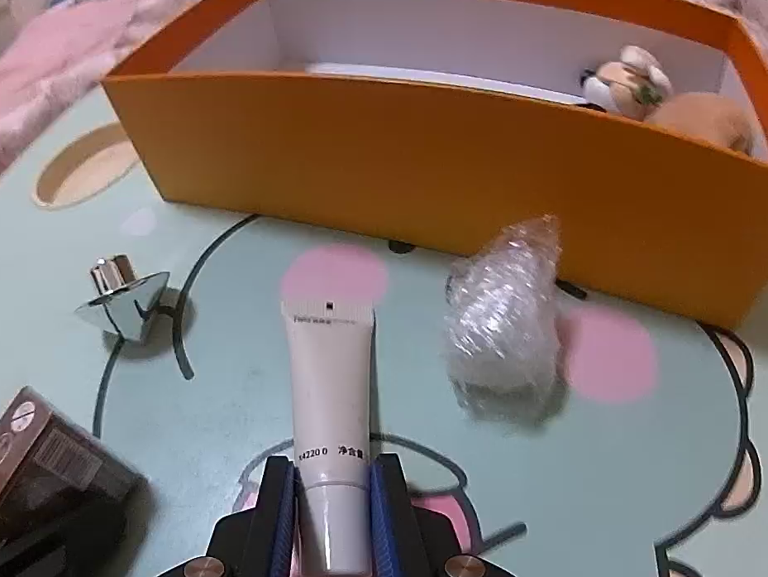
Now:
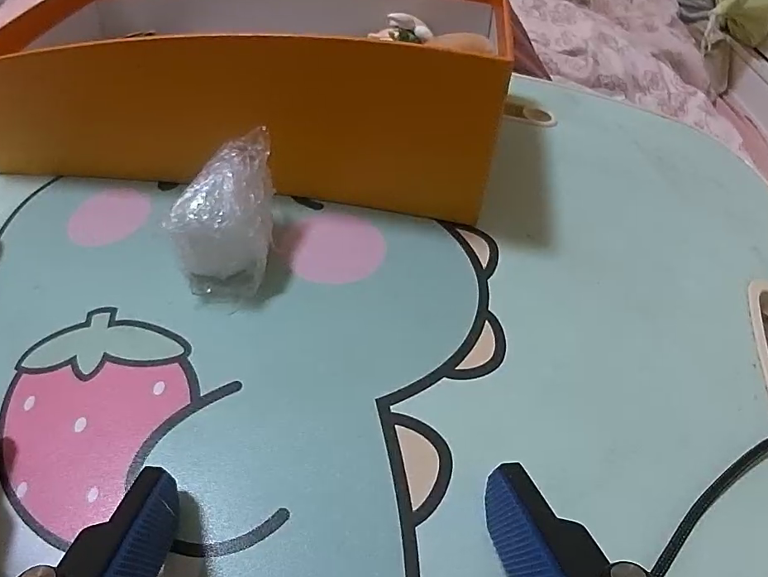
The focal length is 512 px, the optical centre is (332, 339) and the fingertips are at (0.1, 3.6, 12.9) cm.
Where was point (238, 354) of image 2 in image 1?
[519, 489]
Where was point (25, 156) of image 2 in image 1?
[203, 186]
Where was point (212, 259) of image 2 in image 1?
[494, 373]
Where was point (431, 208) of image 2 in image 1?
[695, 309]
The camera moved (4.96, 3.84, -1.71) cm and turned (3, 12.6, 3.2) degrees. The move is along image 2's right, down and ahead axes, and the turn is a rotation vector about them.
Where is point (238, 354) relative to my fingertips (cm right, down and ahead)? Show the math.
Same point in image 1: (519, 489)
Lens distortion: too large to triangulate
Estimated depth ≈ 14.3 cm
Right of the camera = (x - centre x) * depth / focal length = (238 - 332) * 14.3 / 512 = -2.6 cm
Down from the camera = (y - centre y) * depth / focal length = (354 - 339) * 14.3 / 512 = 0.4 cm
Offset = (right, down, depth) - fingertips = (-2.6, 0.4, 14.3) - (0.1, 3.6, 12.9) = (-2.7, -3.2, 1.4) cm
Between the fingers? no
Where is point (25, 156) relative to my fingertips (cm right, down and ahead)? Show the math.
Same point in image 1: (203, 186)
Lens distortion: too large to triangulate
Estimated depth ≈ 19.0 cm
Right of the camera ≈ -13.9 cm
Down from the camera ≈ -8.3 cm
Offset = (right, down, depth) - fingertips = (-13.9, -8.3, 19.0) - (0.1, 3.6, 12.9) = (-14.0, -11.9, 6.1) cm
Between the fingers? no
